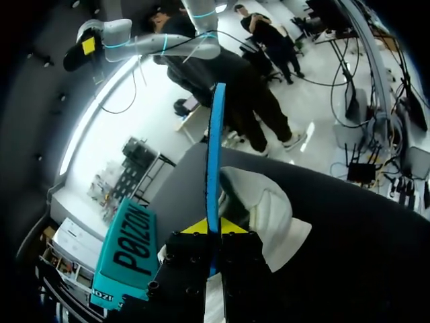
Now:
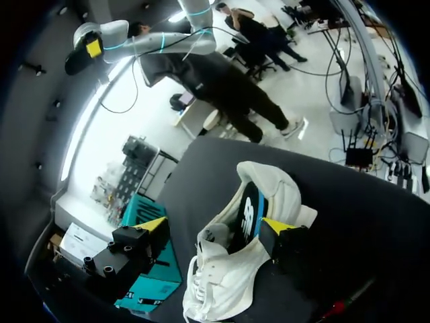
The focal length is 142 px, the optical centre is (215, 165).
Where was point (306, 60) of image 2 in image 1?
[312, 72]
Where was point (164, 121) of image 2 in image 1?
[167, 125]
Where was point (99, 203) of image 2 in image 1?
[95, 201]
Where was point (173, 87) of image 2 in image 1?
[177, 92]
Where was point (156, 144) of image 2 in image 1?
[156, 147]
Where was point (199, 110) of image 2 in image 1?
[202, 116]
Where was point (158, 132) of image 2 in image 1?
[160, 135]
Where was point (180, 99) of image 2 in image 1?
[184, 104]
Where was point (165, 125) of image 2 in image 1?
[167, 129]
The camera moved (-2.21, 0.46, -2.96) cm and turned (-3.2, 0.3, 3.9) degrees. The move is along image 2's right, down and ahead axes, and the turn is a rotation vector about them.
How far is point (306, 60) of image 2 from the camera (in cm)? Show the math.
Same point in image 1: (312, 72)
Lens distortion: too large to triangulate
Estimated depth ≈ 152.7 cm
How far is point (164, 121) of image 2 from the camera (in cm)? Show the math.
Same point in image 1: (167, 125)
Lens distortion: small
Without the rotation = (167, 125) rotated by (3.2, -0.3, -3.9) degrees = (162, 120)
Shift in x = 162 - 164 = -2 px, too small to triangulate
Estimated depth ≈ 270.8 cm
